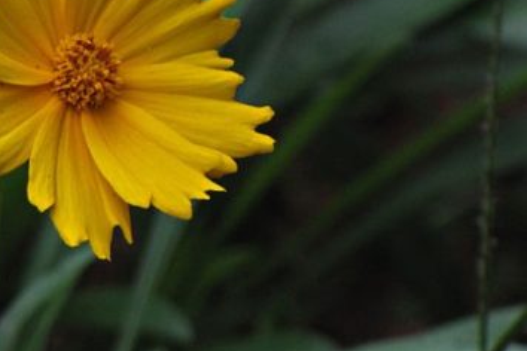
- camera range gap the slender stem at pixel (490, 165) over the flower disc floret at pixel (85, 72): 2.6 inches.
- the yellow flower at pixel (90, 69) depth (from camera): 12.2 inches.
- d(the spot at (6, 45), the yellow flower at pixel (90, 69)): 0.6 inches.
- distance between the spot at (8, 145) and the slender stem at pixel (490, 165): 4.5 inches.
